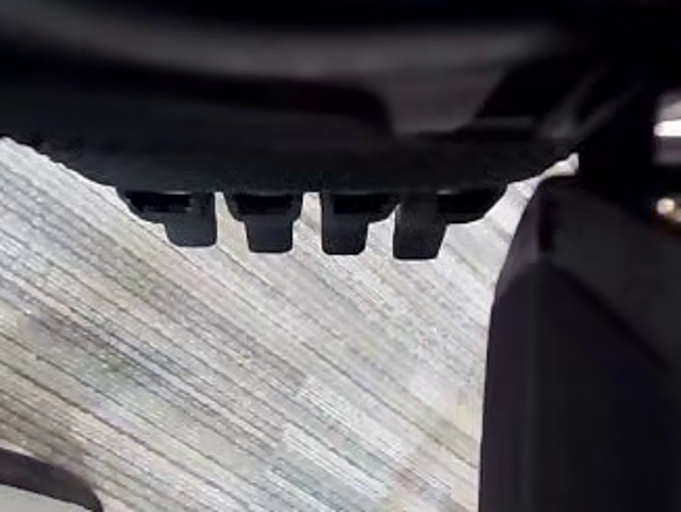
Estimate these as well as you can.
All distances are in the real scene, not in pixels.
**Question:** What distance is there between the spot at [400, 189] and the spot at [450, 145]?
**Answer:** 1.1 centimeters

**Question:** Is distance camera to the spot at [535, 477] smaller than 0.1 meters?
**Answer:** yes

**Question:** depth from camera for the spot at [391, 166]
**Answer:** 6.4 centimeters

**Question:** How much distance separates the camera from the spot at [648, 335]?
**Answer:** 5.3 centimeters

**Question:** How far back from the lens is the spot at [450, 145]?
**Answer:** 6.0 centimeters

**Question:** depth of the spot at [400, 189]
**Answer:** 6.9 centimeters

